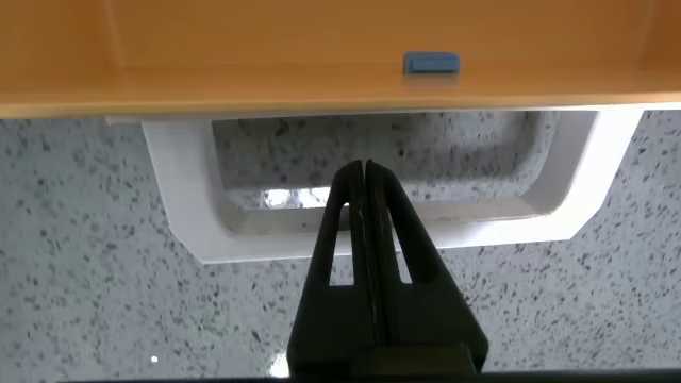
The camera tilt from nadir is 25°.
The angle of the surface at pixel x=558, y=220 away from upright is 81°.
